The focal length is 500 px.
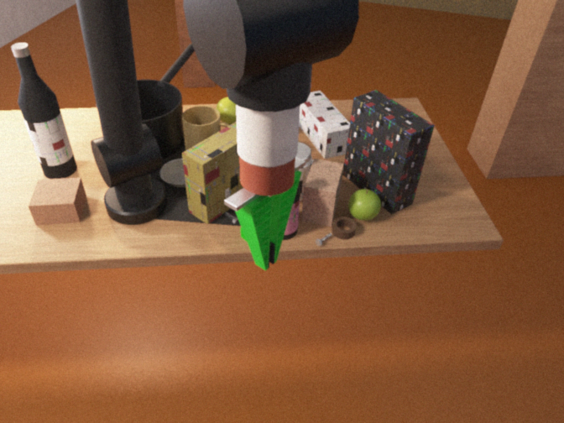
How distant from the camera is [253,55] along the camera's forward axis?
36.4 centimetres

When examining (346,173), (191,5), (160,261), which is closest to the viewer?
(191,5)

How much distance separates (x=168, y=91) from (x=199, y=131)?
179mm

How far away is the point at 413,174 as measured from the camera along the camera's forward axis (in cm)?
102.6

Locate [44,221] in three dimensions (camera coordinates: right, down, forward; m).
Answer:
(-0.486, 0.020, 1.006)

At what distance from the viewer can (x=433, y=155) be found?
1.239m

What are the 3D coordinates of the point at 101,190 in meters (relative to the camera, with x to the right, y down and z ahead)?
(-0.404, -0.048, 1.100)

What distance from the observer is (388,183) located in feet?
3.425

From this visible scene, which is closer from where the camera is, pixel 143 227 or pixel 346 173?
pixel 143 227

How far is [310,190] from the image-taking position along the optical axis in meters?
0.989

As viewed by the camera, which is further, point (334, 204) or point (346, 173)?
point (346, 173)

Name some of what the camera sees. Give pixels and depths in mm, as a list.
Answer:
- bottle [43,119]: 1020 mm
- mug [201,118]: 1228 mm
- box [324,125]: 1188 mm

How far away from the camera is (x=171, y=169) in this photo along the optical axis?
114.5 centimetres

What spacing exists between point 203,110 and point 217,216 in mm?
313

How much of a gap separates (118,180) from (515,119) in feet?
6.046

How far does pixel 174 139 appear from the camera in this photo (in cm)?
118.7

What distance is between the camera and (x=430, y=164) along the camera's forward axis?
1210 millimetres

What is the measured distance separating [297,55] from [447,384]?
148.2 centimetres
